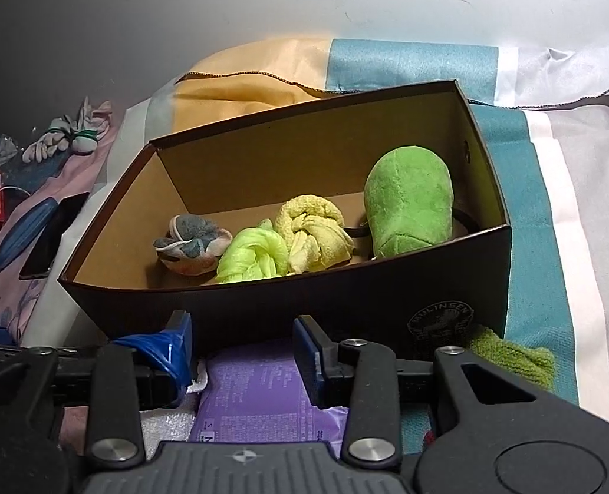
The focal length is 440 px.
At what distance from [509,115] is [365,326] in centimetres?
34.6

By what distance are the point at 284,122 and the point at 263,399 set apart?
27.0 cm

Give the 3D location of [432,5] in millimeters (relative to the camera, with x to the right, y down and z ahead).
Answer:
(183, -320, 513)

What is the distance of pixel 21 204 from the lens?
66.8 centimetres

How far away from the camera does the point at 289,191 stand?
18.53 inches

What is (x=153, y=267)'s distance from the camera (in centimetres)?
43.1

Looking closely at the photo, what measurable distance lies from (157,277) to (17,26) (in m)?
0.72

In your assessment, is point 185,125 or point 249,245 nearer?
point 249,245

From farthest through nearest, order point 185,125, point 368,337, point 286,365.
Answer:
1. point 185,125
2. point 368,337
3. point 286,365

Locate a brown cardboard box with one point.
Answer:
(306,305)

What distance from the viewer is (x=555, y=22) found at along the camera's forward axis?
1.531 feet

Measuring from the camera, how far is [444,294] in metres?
0.25

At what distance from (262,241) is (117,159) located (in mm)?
340

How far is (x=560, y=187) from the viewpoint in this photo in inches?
14.55

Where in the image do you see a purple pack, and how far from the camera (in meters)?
(259, 394), 0.246 meters

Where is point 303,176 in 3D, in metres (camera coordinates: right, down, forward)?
(0.000, -0.074, 0.455)

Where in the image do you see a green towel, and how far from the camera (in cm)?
[512,355], 23.6 cm

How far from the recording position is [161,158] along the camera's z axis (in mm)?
455

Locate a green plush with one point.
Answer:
[409, 202]

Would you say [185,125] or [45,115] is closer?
[185,125]

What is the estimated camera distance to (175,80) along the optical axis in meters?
0.61
